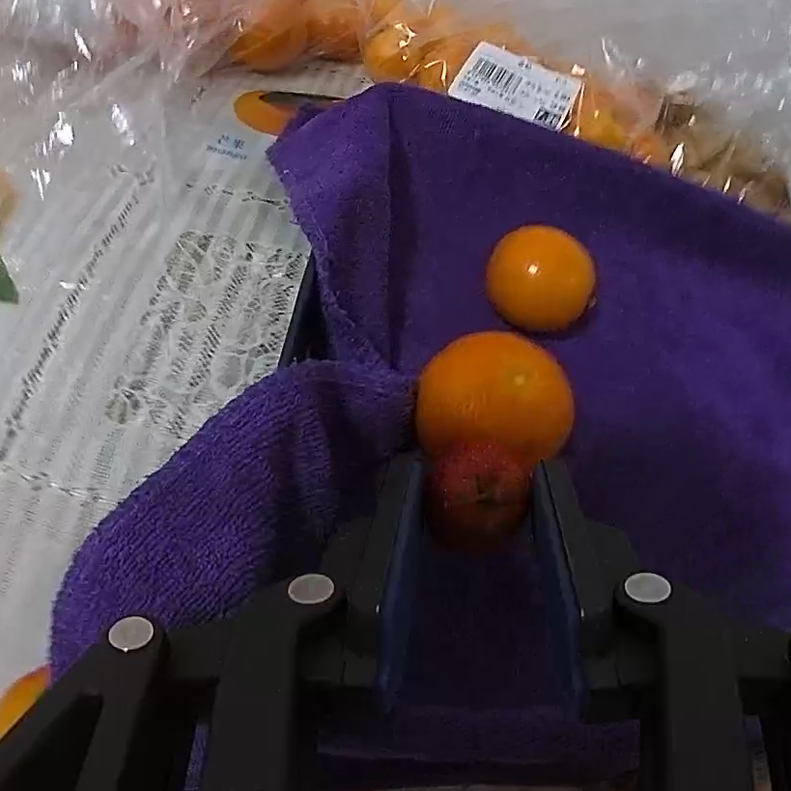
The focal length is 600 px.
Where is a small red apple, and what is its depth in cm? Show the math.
Position in the image: (476, 489)
Edge pixels: (475, 551), (479, 442)
Size in pixels = √((479 − 475)² + (551 − 442)²) = 109 px
Real size ≈ 2.2 cm
Depth = focal length × real size / size in pixels = 600 × 2.2 / 109 = 12.1 cm
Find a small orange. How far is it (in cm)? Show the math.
Position in the image: (493, 384)
Edge pixels: (418, 393), (573, 399)
Size in pixels = √((573 − 418)² + (399 − 393)²) = 155 px
Real size ≈ 3.9 cm
Depth = focal length × real size / size in pixels = 600 × 3.9 / 155 = 15.1 cm
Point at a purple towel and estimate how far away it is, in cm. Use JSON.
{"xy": [723, 357], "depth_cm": 22.4}
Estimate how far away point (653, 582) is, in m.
0.079
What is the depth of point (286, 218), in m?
0.200
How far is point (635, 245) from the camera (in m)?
0.244
